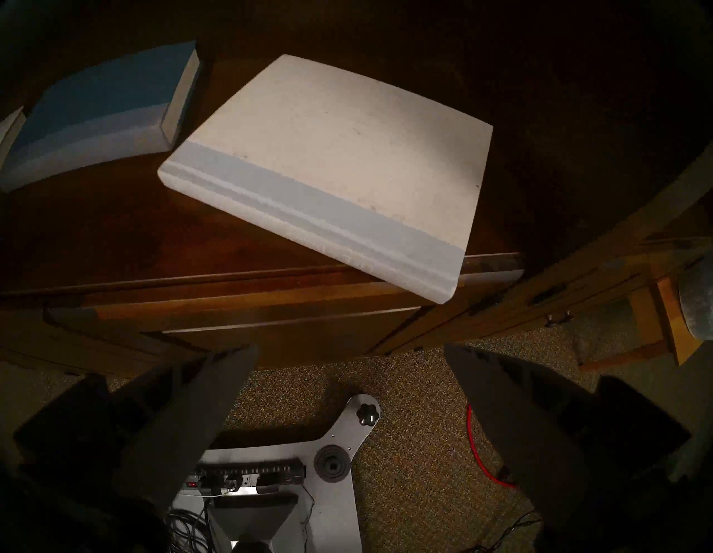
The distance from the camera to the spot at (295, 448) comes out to 71.0 cm.
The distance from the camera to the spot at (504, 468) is 80.7 cm.
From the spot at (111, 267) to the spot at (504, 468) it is 116.2 cm.
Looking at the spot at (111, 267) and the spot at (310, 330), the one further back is the spot at (310, 330).
